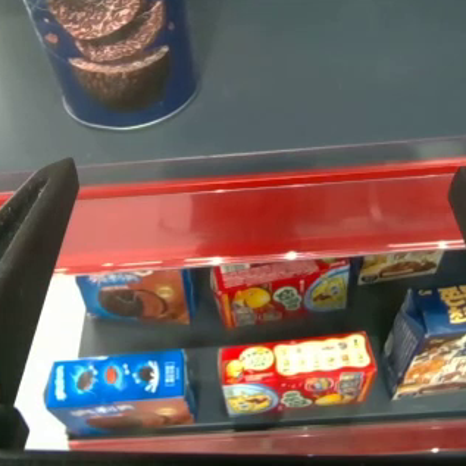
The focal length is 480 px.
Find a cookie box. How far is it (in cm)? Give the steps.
Location: (302, 372)
Edge pixels: (222, 383), (375, 365)
Size in the image = √((375 - 222)² + (383 - 365)²) = 154 px
Real size ≈ 14.6 cm
Depth = focal length × real size / size in the image = 480 × 14.6 / 154 = 45.5 cm
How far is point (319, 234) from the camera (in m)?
0.205
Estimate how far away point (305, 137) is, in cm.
20.2
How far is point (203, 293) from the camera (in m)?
0.601
